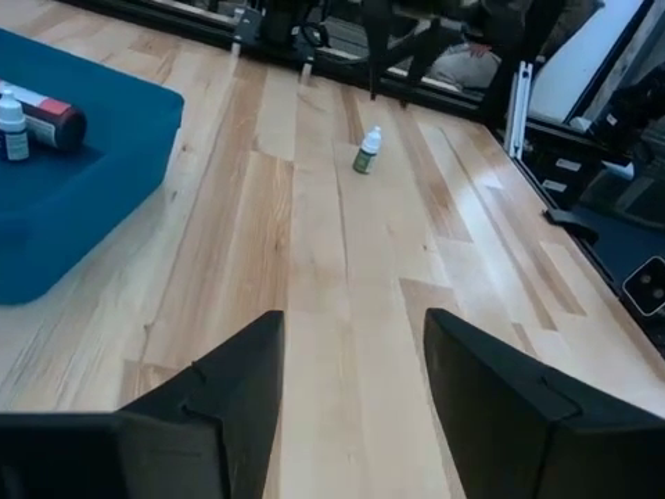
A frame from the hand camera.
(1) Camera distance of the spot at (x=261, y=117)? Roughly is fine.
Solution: 51 centimetres.
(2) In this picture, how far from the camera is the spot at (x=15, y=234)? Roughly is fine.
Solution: 20 centimetres.
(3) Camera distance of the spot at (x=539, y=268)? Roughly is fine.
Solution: 44 centimetres.
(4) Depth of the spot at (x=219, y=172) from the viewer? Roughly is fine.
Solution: 39 centimetres.
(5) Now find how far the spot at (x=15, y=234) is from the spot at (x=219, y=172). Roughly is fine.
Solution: 21 centimetres.
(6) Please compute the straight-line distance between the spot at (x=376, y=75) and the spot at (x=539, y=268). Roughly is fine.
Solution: 24 centimetres.
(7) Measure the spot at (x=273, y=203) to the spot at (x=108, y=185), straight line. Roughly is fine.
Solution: 15 centimetres.
